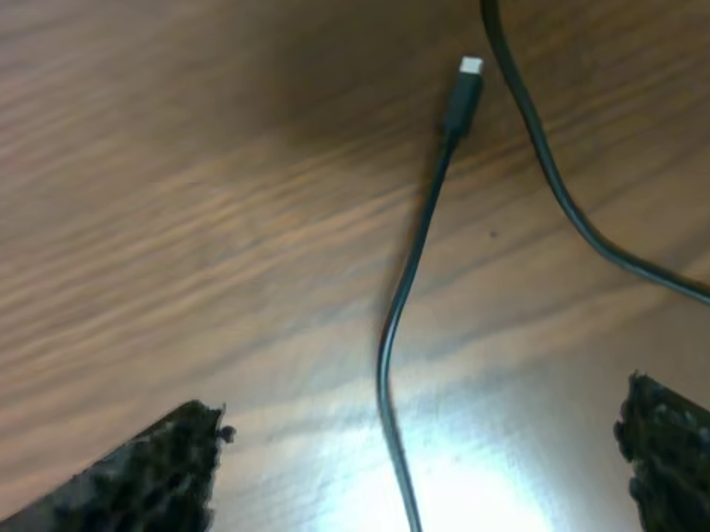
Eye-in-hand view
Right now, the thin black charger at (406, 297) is 115 mm from the gripper tips.
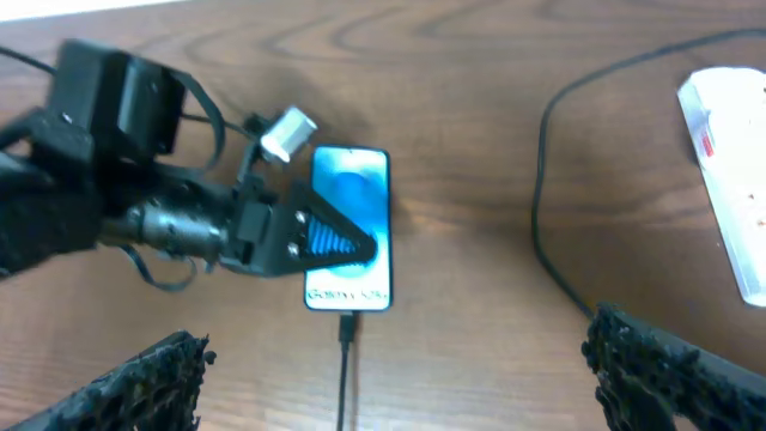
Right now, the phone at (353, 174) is 304 mm from the gripper tips.
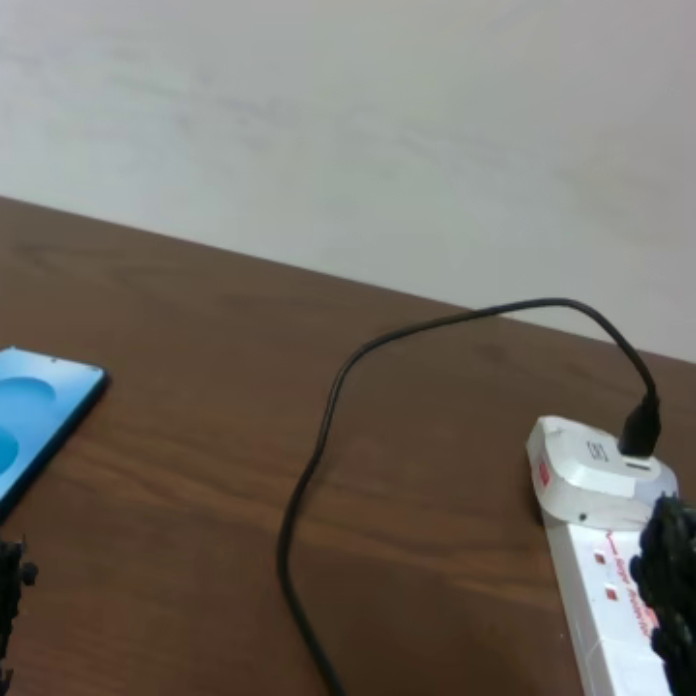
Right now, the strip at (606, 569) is 278 mm from the gripper tips.
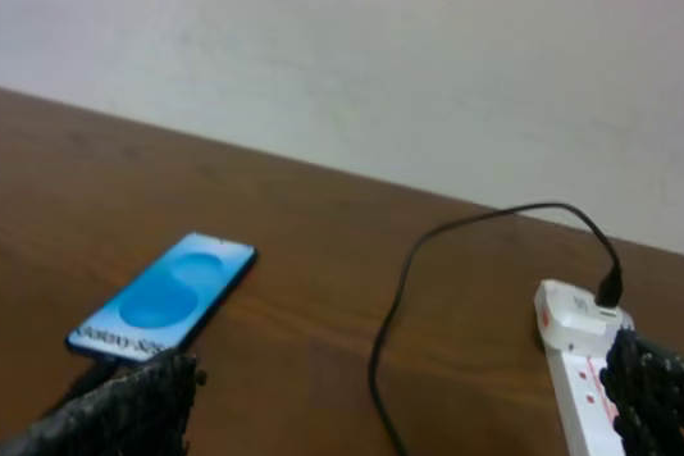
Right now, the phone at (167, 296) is 302 mm from the gripper tips.
